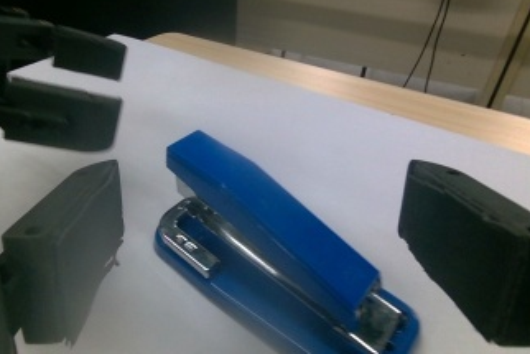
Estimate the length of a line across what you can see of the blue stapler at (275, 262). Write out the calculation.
Physical span ≈ 6.0 cm
Endpoints: (232, 314), (315, 217)
Apparent span = √((315 − 232)² + (314 − 217)²) = 128 px
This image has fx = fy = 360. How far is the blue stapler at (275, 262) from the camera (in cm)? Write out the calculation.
Distance from the camera = focal length × physical span ÷ apparent span = 360 × 6.0 ÷ 128 = 16.9 cm
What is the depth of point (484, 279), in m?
0.07
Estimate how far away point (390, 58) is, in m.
1.31
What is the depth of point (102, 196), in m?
0.08
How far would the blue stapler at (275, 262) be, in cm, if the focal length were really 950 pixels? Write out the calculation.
Distance from the camera = focal length × physical span ÷ apparent span = 950 × 6.0 ÷ 128 = 44.5 cm
